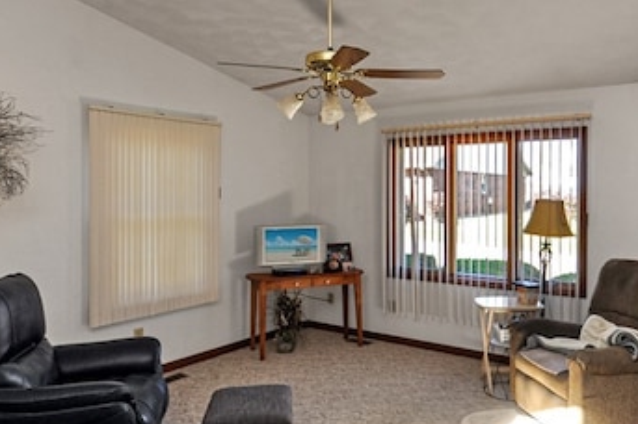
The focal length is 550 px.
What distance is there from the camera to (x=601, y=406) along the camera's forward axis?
10.1 feet

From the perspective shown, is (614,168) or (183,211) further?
(183,211)

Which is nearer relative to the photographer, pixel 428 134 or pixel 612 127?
pixel 612 127

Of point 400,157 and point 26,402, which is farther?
point 400,157

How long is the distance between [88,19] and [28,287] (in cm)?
202

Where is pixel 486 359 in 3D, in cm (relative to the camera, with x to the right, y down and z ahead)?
(128, 111, 413)

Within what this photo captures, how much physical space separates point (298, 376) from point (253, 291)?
41.9 inches

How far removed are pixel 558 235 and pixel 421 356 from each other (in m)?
1.82

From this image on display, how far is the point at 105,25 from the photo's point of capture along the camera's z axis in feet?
14.0

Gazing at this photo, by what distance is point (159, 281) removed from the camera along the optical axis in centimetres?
469

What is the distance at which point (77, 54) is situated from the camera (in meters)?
4.13

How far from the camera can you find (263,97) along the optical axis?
18.2 ft

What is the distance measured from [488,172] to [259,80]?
2.25m

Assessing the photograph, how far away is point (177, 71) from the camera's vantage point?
15.6 ft

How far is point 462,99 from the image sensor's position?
4.88 m

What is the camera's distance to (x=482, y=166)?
15.7 ft

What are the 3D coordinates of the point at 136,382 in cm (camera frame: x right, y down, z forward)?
(-105, 98, 338)

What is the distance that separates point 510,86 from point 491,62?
0.52 meters

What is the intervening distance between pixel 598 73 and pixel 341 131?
8.70 feet

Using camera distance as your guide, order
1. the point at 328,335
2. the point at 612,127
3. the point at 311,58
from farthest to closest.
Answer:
the point at 328,335 > the point at 612,127 > the point at 311,58

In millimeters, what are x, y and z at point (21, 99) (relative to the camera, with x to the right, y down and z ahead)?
(-1985, -769, 3872)

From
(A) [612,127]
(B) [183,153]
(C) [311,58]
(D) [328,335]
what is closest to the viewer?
(C) [311,58]

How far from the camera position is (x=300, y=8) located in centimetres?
358
